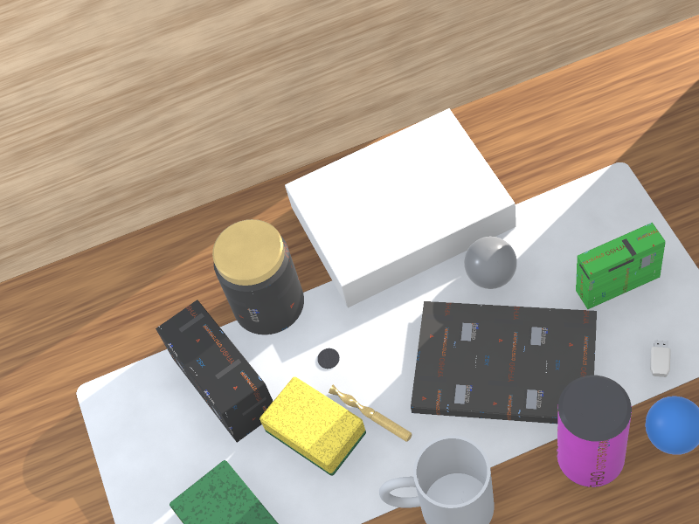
Camera-to-can range?
Answer:
About 3.6 feet.
Could you tell me the width of the can?
Answer:
About 0.2 feet.
So how long's the book?
Answer:
About 0.6 feet.
From this vantage point, how far off is the coin?
Answer:
About 4.3 feet.
